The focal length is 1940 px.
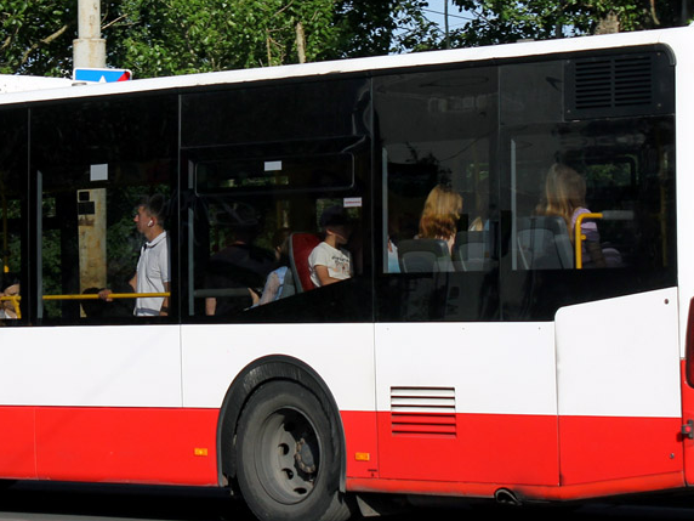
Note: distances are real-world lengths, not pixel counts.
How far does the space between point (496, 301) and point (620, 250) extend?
0.90 m

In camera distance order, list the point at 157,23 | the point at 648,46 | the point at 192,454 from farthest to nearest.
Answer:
the point at 157,23 > the point at 192,454 > the point at 648,46

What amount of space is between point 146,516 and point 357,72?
3.96 m

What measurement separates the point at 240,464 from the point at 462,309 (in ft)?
6.71

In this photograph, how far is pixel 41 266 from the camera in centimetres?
1385

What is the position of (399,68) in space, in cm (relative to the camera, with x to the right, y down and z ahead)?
(33, -119, 1204)

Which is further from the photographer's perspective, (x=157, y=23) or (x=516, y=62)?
(x=157, y=23)

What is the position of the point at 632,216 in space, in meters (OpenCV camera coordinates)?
(1.59, -0.24, 10.82)

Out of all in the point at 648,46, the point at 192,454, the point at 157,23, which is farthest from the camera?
the point at 157,23

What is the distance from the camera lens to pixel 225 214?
12.9 m

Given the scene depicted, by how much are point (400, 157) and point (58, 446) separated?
3.54m

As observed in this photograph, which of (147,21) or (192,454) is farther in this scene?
(147,21)

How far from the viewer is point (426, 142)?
38.9 feet

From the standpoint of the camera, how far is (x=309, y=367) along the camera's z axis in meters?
12.4

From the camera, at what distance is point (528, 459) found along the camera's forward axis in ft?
37.1

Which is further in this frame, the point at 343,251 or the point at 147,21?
the point at 147,21

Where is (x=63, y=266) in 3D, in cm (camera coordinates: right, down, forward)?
(-202, 4, 1374)

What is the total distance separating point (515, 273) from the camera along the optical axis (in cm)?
1135

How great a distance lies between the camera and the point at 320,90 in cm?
1241

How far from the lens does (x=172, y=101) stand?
519 inches

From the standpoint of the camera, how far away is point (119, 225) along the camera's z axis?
13.4 metres

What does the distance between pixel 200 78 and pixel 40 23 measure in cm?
1877

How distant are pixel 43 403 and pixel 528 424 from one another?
4.11 meters
